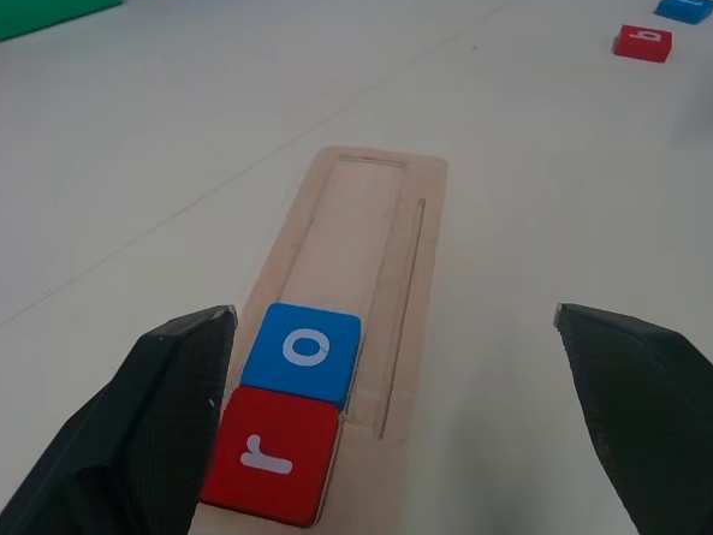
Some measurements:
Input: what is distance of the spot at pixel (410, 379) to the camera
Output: 142 mm
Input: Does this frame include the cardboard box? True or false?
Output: False
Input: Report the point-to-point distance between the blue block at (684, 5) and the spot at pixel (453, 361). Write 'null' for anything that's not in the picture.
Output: 370 mm
